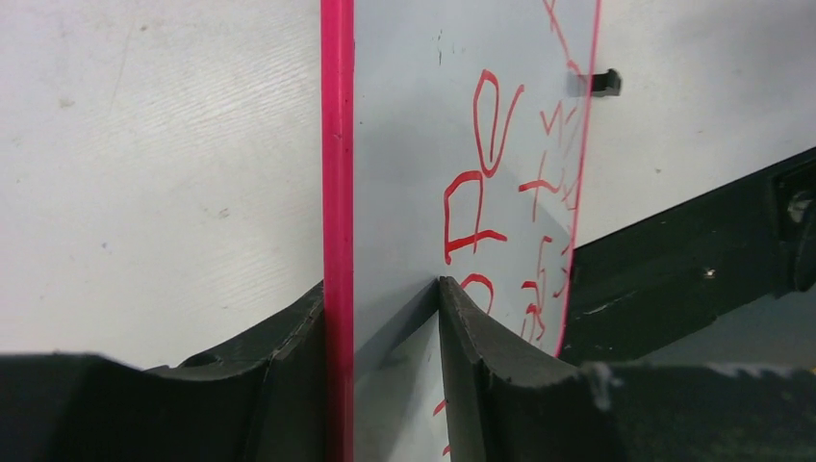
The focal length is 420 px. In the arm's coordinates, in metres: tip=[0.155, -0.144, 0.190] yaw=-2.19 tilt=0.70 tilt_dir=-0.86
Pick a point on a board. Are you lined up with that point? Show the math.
Board: at (457, 76)
Spot straight below the gripper: (391, 283)
Error right in the picture ≈ 0.026 m
Error up in the picture ≈ 0.074 m
Picture right, in the arm's axes = (cos(yaw), sin(yaw)) = (cos(-2.19), sin(-2.19)) = (-0.580, -0.814)
Picture up, in the arm's axes = (-sin(yaw), cos(yaw)) = (0.814, -0.580)
Move = error right × picture right + error up × picture up = 0.026 × (-0.580, -0.814) + 0.074 × (0.814, -0.580) = (0.045, -0.064) m
New position = tip + move = (0.155, -0.144) + (0.045, -0.064) = (0.200, -0.208) m
Distance to move = √(0.045² + (-0.064)²) = 0.078 m
Lined up (within 0.02 m)? 0.078 ≥ 0.02, so no
